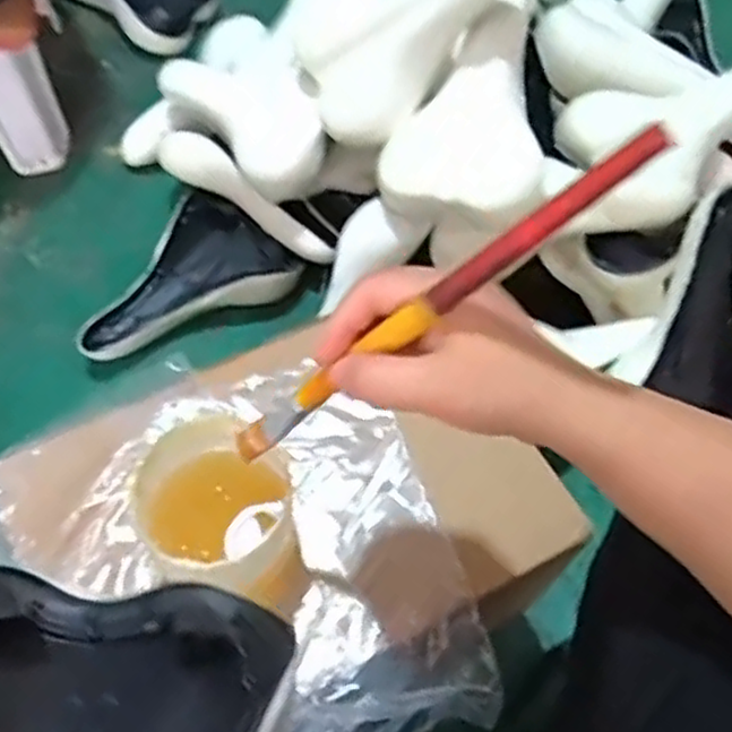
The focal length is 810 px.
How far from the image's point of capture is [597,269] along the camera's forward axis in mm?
836

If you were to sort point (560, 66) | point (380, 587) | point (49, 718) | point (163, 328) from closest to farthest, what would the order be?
point (49, 718) < point (380, 587) < point (163, 328) < point (560, 66)

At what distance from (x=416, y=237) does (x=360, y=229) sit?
0.058 m

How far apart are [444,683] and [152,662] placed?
23.0cm

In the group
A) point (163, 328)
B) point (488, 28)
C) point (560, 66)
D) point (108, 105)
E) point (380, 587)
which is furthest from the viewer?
point (108, 105)

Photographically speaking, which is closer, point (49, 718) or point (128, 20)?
point (49, 718)

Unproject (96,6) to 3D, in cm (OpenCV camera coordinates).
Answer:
(-37.7, -50.4, 113.5)

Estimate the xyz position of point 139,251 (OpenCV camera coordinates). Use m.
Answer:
(-0.259, -0.131, 0.927)

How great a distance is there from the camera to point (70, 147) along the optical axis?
1025 mm

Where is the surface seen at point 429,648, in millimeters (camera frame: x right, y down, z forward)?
(41, 182, 525)

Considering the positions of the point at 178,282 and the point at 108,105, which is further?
the point at 108,105

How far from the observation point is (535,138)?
785 mm

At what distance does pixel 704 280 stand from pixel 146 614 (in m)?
0.602

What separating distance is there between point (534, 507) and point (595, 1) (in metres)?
0.636

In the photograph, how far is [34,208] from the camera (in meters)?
0.992

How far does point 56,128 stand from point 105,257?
19.9 cm

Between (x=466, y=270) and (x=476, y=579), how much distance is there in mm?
276

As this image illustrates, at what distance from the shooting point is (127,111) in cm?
104.8

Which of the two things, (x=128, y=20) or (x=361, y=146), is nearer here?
(x=361, y=146)

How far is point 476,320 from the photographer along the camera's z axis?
362 millimetres

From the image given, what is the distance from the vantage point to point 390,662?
1.691ft

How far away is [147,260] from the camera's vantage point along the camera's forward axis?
0.917 m

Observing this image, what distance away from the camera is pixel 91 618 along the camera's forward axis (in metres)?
0.358
